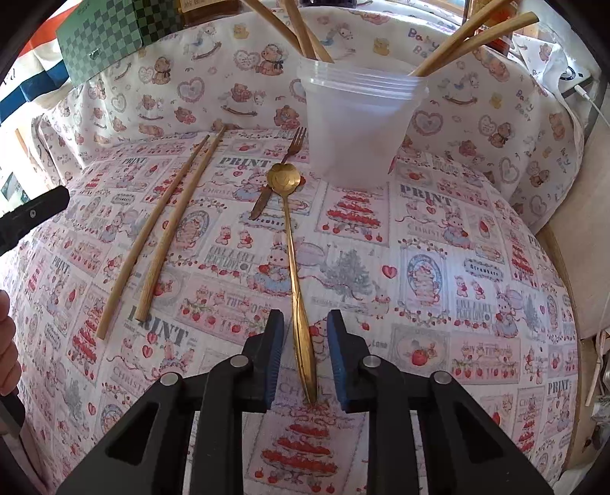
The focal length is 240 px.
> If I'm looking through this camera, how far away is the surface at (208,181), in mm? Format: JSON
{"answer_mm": 196}
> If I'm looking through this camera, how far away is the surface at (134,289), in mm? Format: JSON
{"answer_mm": 139}
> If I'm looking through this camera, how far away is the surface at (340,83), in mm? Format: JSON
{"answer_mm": 107}
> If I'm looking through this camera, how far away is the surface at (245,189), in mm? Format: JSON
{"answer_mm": 188}
